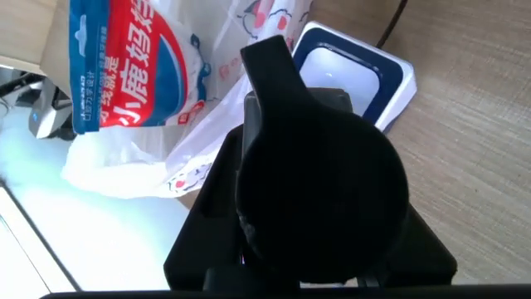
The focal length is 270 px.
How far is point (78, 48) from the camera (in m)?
0.222
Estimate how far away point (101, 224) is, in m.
1.538
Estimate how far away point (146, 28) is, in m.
0.277
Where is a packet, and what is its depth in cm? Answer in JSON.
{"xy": [138, 66], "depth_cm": 27.7}
